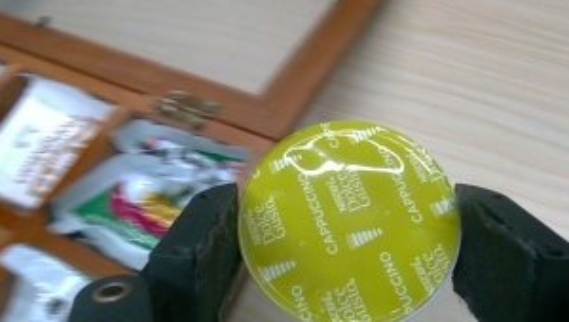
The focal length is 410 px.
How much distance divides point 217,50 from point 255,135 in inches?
4.68

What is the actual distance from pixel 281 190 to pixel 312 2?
0.692 feet

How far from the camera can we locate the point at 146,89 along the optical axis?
6.97 inches

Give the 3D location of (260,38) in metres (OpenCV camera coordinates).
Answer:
(-0.014, -0.074, 0.257)

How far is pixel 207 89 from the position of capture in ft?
0.57

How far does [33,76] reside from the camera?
0.19 metres

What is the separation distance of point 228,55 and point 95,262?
15.2 cm

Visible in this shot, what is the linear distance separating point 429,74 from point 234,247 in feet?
0.59

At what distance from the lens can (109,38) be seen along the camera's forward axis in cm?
27.2

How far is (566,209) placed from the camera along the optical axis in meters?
0.18

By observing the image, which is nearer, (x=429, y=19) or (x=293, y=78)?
(x=293, y=78)

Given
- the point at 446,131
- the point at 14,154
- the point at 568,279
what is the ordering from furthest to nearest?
the point at 446,131, the point at 14,154, the point at 568,279

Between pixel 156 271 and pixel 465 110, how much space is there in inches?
7.58

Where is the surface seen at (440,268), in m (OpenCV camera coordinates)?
(0.032, 0.022, 0.081)

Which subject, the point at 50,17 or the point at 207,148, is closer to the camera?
the point at 207,148

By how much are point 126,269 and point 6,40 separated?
141mm

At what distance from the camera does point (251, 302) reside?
0.18m

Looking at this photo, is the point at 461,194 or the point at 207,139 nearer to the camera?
the point at 461,194

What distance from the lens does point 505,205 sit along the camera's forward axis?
79 mm

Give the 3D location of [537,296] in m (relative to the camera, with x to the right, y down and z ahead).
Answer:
(0.041, 0.022, 0.063)

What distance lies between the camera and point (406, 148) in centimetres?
8.6

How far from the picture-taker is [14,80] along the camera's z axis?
0.623ft

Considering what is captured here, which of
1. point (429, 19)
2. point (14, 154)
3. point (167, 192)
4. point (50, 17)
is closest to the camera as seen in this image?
point (167, 192)
